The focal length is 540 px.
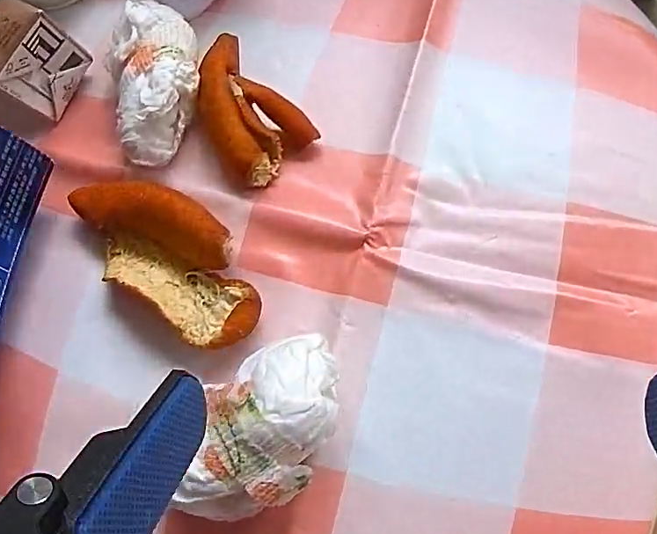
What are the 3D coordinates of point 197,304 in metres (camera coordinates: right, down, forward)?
(-0.045, 0.013, 0.180)

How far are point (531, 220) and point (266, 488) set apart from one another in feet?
0.422

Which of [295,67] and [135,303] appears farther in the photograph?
[295,67]

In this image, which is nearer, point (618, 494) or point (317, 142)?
point (618, 494)

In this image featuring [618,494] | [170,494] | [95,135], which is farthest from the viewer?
[95,135]

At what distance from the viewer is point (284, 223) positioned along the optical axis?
0.625ft

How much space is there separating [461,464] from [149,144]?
0.497ft

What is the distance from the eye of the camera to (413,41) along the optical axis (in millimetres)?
214

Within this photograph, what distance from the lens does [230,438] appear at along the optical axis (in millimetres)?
141

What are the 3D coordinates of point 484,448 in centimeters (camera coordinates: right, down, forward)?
(4.8, 5.9, 16.4)

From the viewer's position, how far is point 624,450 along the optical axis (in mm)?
158

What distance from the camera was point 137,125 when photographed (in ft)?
0.592

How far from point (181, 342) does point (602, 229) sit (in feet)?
0.517

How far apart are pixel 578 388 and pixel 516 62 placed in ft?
0.445

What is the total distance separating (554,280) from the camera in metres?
0.179

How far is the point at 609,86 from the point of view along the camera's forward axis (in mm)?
204

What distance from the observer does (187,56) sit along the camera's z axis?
0.193 meters

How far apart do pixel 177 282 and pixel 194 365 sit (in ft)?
0.094

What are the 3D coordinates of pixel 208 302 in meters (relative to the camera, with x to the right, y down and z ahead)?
(-0.041, 0.012, 0.181)

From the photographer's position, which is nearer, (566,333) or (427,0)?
(566,333)

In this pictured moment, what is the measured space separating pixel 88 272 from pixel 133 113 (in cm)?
6.1

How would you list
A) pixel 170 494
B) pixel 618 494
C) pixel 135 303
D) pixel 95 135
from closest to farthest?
pixel 170 494, pixel 618 494, pixel 135 303, pixel 95 135

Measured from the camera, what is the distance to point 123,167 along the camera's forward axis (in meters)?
0.203
